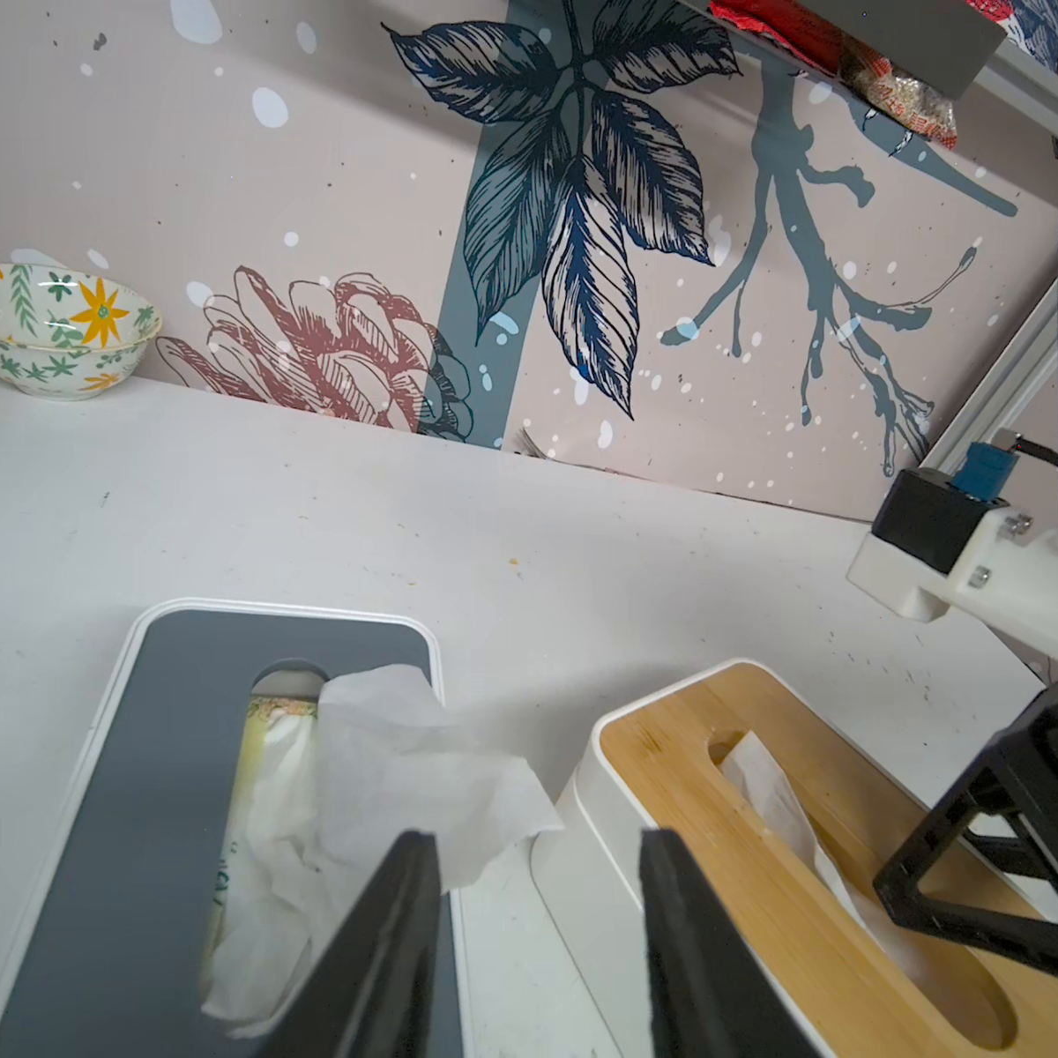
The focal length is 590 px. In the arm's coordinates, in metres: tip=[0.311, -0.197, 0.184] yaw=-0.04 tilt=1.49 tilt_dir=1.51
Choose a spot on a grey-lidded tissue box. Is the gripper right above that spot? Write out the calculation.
Grey-lidded tissue box: at (169, 733)
Spot straight below the gripper: below the image
Error right in the image ≈ -0.099 m
Error up in the image ≈ 0.084 m
Image right, in the arm's axes = (cos(yaw), sin(yaw)) = (cos(-0.04), sin(-0.04)) = (0.999, -0.040)
Image up, in the arm's axes = (-sin(yaw), cos(yaw)) = (0.040, 0.999)
Move = error right × image right + error up × image up = -0.099 × (0.999, -0.040) + 0.084 × (0.040, 0.999) = (-0.096, 0.088) m
Target = tip + move = (0.311, -0.197) + (-0.096, 0.088) = (0.215, -0.109) m
Length of the move = √((-0.096)² + 0.088²) = 0.130 m
Lined up (within 0.02 m)? 0.130 ≥ 0.02, so no
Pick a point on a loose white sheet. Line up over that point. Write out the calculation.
Loose white sheet: at (425, 769)
Spot straight below the gripper: below the image
Error right in the image ≈ -0.013 m
Error up in the image ≈ 0.068 m
Image right, in the arm's axes = (cos(yaw), sin(yaw)) = (cos(-0.04), sin(-0.04)) = (0.999, -0.040)
Image up, in the arm's axes = (-sin(yaw), cos(yaw)) = (0.040, 0.999)
Move = error right × image right + error up × image up = -0.013 × (0.999, -0.040) + 0.068 × (0.040, 0.999) = (-0.010, 0.068) m
Target = tip + move = (0.311, -0.197) + (-0.010, 0.068) = (0.301, -0.129) m
Length of the move = √((-0.010)² + 0.068²) = 0.069 m
Lined up before the move (within 0.02 m)? 0.069 ≥ 0.02, so no
